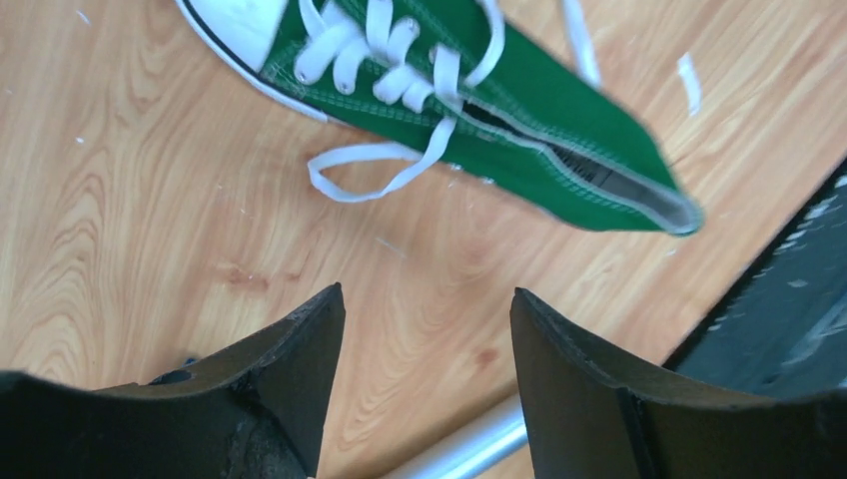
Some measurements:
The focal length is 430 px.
**Suppose the robot wants the white toe cap near (242, 20) to leave its view as fast as possible. Should it rotate the camera right or left? Answer in JSON.**
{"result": "right"}

**In a mirror-image copy of the picture, is the white toe cap near (242, 20) farther right than the green shoe near (419, 70)? Answer in JSON.**
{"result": "yes"}

